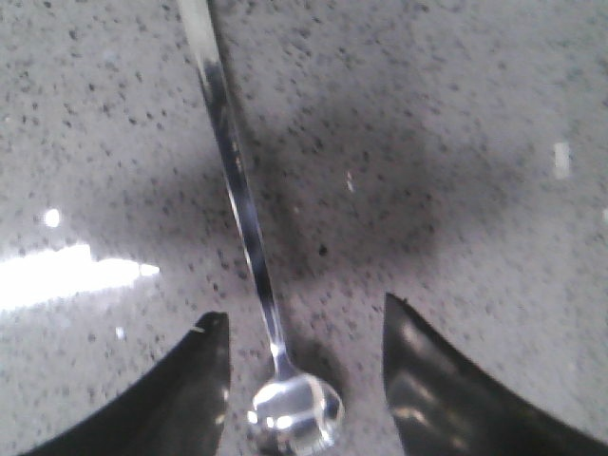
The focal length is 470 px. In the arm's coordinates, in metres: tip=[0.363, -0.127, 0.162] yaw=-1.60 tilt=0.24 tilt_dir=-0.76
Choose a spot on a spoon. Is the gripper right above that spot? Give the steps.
Spoon: pixel (296, 413)
Spot straight below the gripper: (287, 280)
Offset right in the image ≈ 0.003 m
Offset up in the image ≈ -0.052 m
Image right, in the arm's axes = (cos(yaw), sin(yaw)) = (cos(-1.60), sin(-1.60)) = (-0.029, -1.000)
Image up, in the arm's axes = (-sin(yaw), cos(yaw)) = (1.000, -0.029)
Move = offset right * image right + offset up * image up = 0.003 * (-0.029, -1.000) + (-0.052) * (1.000, -0.029) = (-0.052, -0.001) m
New position = tip + move = (0.363, -0.127) + (-0.052, -0.001) = (0.311, -0.128) m
Length of the move = sqrt((-0.052)^2 + (-0.001)^2) = 0.052 m
Lined up (within 0.02 m)? 0.052 >= 0.02, so no
